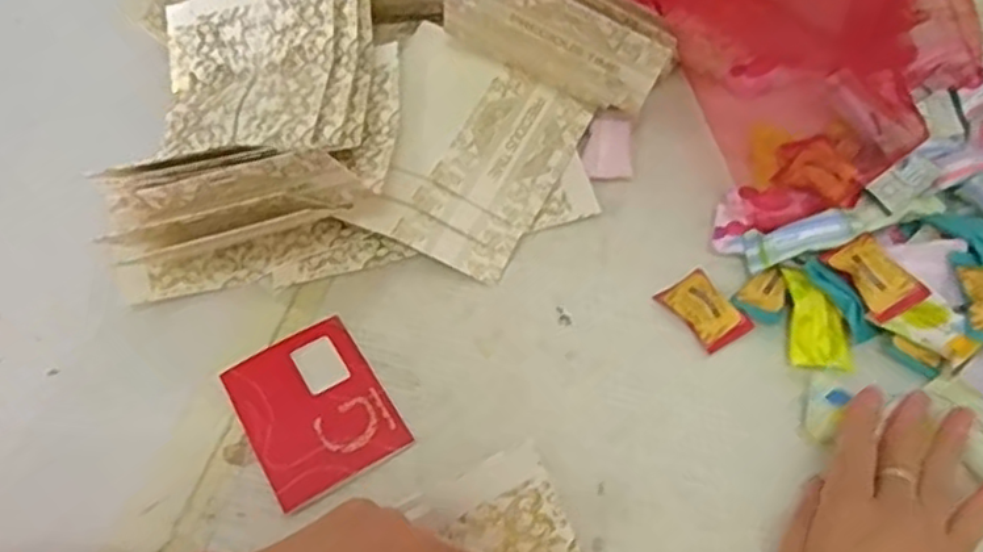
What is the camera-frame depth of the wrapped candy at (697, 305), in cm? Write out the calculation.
Edge pixels: (675, 282), (732, 342)
Real span across the view ~ 4.9 cm
Span in the image = sqrt((732 - 675)**2 + (342 - 282)**2) = 83 px
Focal length ~ 810 px
Depth = focal length * real span / span in the image = 810 * 4.9 / 83 = 47.8 cm
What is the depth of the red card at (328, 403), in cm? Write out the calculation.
Edge pixels: (273, 343), (350, 479)
Real span across the view ~ 9.0 cm
Span in the image = sqrt((350 - 273)**2 + (479 - 343)**2) = 156 px
Depth = focal length * real span / span in the image = 810 * 9.0 / 156 = 46.7 cm
